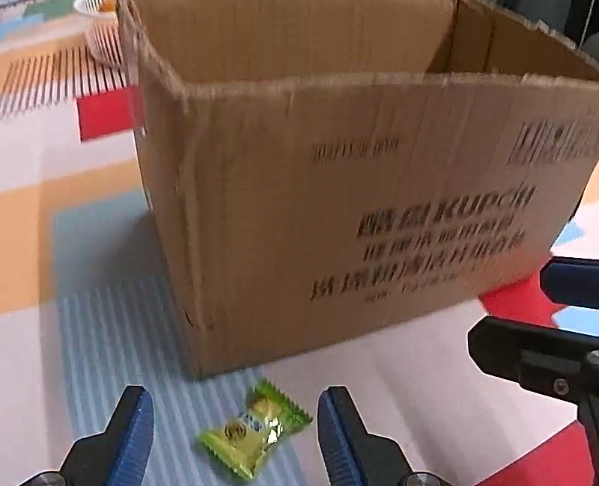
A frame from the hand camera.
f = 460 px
1. Is the green wrapped candy at x=250, y=432 nearer the camera than the patchwork tablecloth at x=1, y=221 is? Reply YES or NO.
YES
2. camera to the cardboard box at x=361, y=191 longer than camera to the spot at x=553, y=371? Reply YES or NO.
YES
3. which one is more distant the spot at x=561, y=9 or the spot at x=162, y=96
Tell me briefly.
The spot at x=561, y=9.
4. Using depth, how far is the green wrapped candy at x=250, y=432 from the cardboard box at x=361, y=191 in cm? Tell me briefly.
roughly 11 cm
